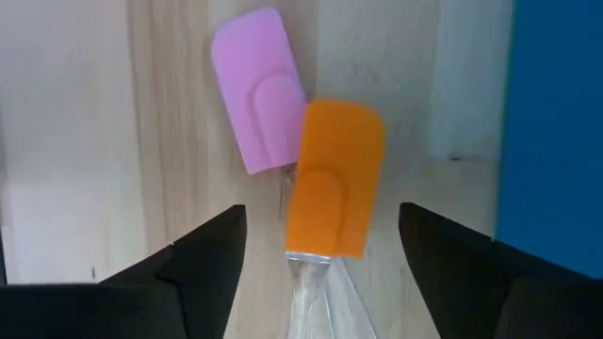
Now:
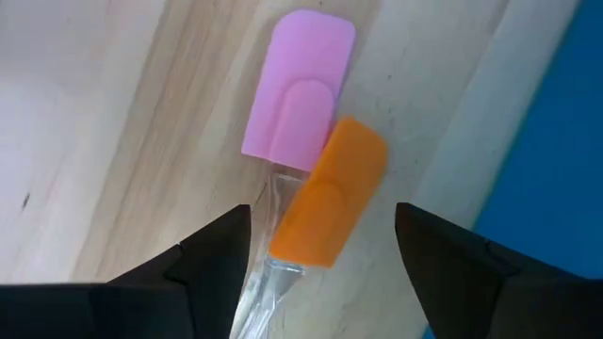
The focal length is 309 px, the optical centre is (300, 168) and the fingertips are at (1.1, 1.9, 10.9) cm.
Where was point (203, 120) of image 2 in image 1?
[202, 151]
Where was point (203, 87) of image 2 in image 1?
[190, 121]
